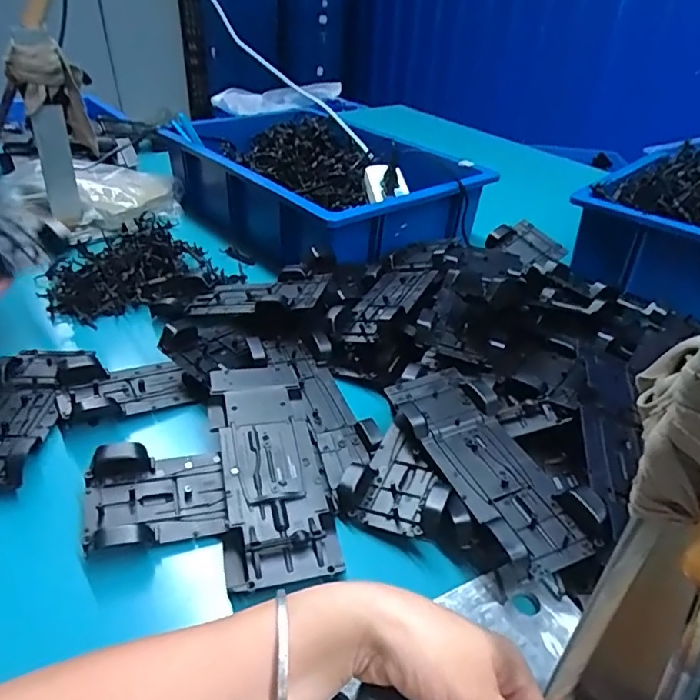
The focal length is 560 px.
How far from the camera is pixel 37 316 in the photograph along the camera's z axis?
611 mm

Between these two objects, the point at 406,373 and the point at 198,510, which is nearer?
the point at 198,510

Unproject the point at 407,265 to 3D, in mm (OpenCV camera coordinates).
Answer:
(64, -94, 624)

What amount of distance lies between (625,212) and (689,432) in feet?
1.799

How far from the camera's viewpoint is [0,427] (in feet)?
1.506

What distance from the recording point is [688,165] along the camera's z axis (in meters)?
0.702

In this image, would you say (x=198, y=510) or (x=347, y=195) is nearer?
(x=198, y=510)

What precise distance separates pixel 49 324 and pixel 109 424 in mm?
201

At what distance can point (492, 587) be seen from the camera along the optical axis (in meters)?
0.372

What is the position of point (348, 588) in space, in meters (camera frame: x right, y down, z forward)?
(-0.001, 0.114, 0.269)

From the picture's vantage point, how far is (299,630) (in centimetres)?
25.8

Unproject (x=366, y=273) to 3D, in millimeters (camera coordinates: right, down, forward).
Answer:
(19, -88, 647)

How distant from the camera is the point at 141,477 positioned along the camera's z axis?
1.356ft

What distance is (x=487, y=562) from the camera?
387 mm

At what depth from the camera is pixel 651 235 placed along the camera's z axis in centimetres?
67.6

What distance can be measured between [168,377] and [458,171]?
51.2 cm

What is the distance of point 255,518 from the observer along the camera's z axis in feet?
1.259

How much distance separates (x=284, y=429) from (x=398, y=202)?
1.127 feet

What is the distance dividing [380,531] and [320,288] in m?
0.281

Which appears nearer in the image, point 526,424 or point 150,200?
point 526,424

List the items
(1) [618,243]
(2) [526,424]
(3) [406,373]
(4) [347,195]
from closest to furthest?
(2) [526,424]
(3) [406,373]
(1) [618,243]
(4) [347,195]

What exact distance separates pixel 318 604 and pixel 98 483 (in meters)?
0.218

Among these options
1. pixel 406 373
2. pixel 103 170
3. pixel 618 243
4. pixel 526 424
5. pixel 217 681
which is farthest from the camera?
pixel 103 170
